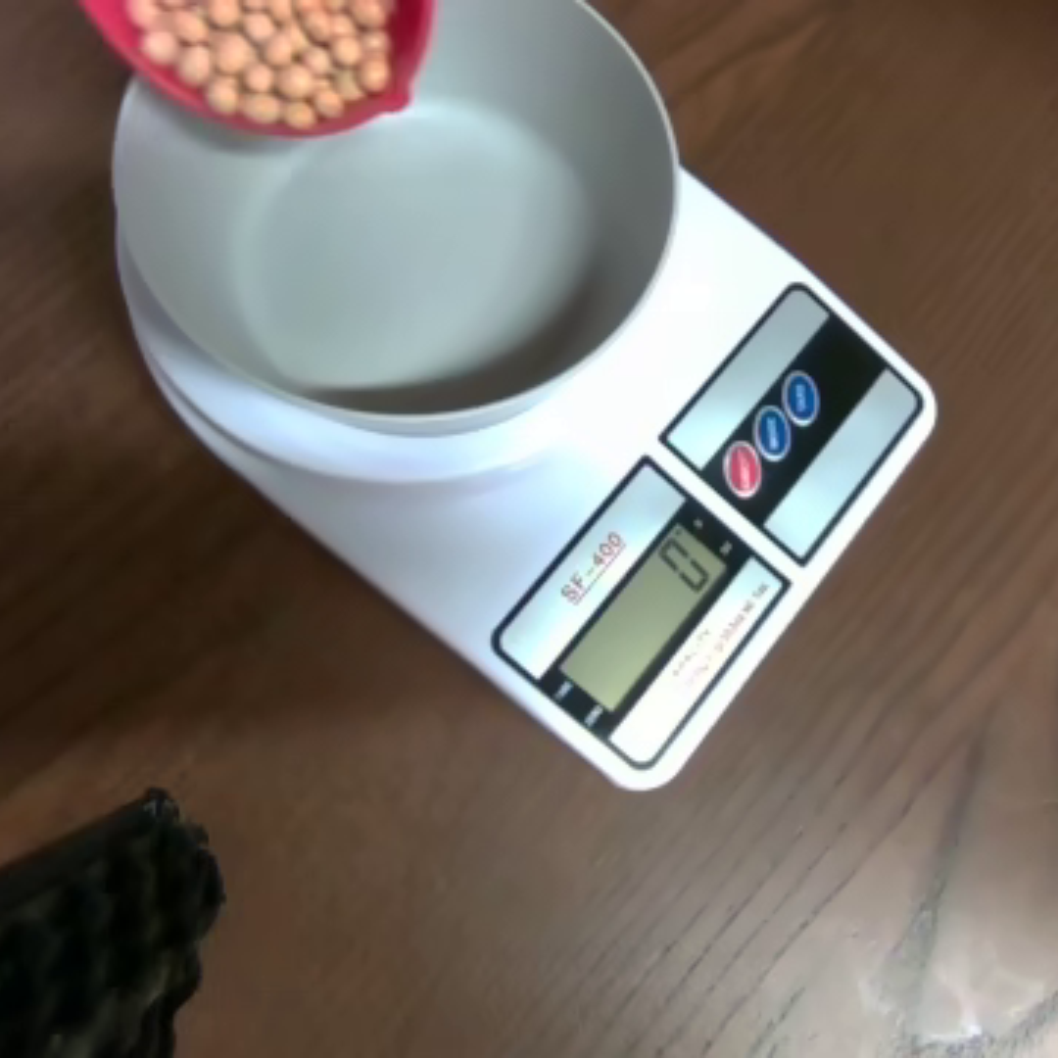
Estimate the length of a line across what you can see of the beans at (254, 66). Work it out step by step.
True span ≈ 4.6 cm
Opposite edges: (160, 66), (389, 66)
Apparent span = 389 - 160 = 229 px
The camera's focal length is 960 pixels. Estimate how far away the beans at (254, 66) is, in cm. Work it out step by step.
Depth = focal length · true span / apparent span = 960 · 4.6 / 229 = 19.3 cm
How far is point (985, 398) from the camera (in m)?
0.32
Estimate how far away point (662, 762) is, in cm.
25.5
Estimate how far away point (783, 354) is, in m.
0.28
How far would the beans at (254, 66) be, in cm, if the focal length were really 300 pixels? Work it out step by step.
Depth = focal length · true span / apparent span = 300 · 4.6 / 229 = 6.0 cm
